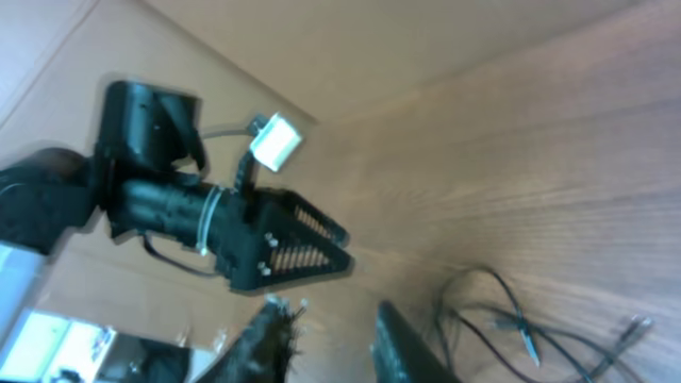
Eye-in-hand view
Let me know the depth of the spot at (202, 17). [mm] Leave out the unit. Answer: 826
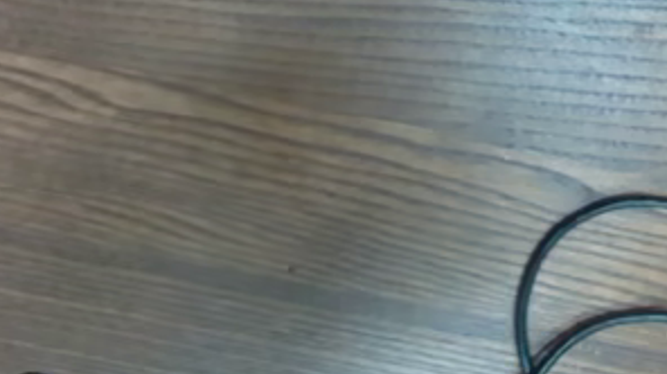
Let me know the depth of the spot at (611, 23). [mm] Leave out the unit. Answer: 277
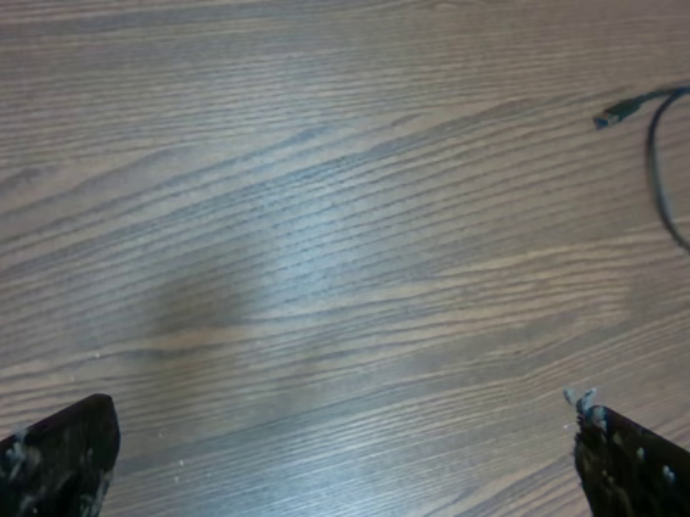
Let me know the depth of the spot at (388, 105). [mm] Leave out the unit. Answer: 343
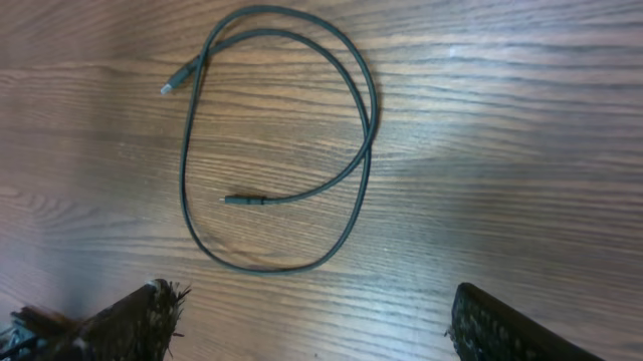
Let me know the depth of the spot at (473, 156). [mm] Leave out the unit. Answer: 193
